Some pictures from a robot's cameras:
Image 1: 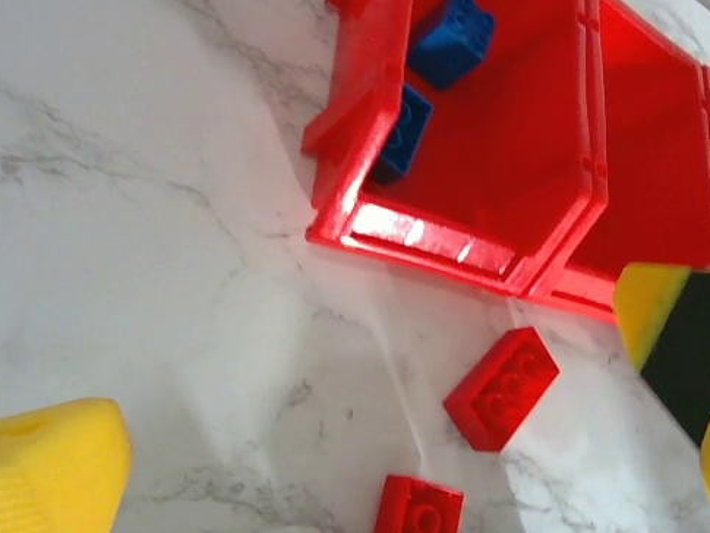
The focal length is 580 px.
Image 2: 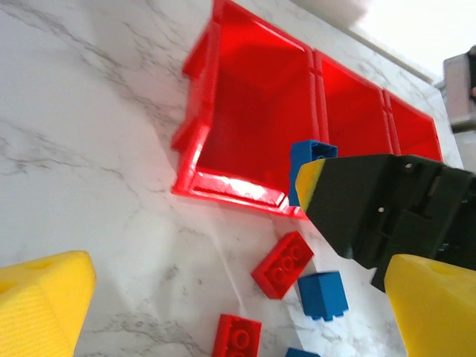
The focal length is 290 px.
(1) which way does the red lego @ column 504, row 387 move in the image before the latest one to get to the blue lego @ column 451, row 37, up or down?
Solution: Up.
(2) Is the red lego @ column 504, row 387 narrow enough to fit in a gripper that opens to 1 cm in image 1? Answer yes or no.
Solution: No.
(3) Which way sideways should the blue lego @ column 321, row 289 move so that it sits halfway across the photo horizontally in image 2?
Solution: Left.
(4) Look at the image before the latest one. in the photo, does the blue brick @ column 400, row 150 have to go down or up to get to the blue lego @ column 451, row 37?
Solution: Up.
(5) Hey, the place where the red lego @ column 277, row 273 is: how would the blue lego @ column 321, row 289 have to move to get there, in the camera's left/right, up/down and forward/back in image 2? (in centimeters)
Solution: 4.4 cm to the left, 1.7 cm up, 0.4 cm back.
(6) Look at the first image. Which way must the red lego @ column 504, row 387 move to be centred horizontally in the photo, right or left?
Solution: Left.
